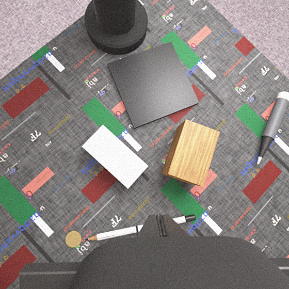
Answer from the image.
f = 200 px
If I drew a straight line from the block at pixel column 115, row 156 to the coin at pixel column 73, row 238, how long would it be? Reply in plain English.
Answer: Straight-line distance, the block at pixel column 115, row 156 to the coin at pixel column 73, row 238: 4.7 inches.
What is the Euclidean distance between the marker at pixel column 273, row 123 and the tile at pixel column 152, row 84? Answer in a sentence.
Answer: The segment joining the marker at pixel column 273, row 123 and the tile at pixel column 152, row 84 has a length of 7.1 inches.
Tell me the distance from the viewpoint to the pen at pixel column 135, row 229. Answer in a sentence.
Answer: Along the camera's viewing axis, the pen at pixel column 135, row 229 is 10.4 inches out.
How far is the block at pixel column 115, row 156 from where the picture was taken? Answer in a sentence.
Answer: The range from the camera to the block at pixel column 115, row 156 is 9.9 inches.
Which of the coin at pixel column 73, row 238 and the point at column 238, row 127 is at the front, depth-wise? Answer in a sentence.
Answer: Out of the coin at pixel column 73, row 238 and the point at column 238, row 127, closest to the camera is the coin at pixel column 73, row 238.
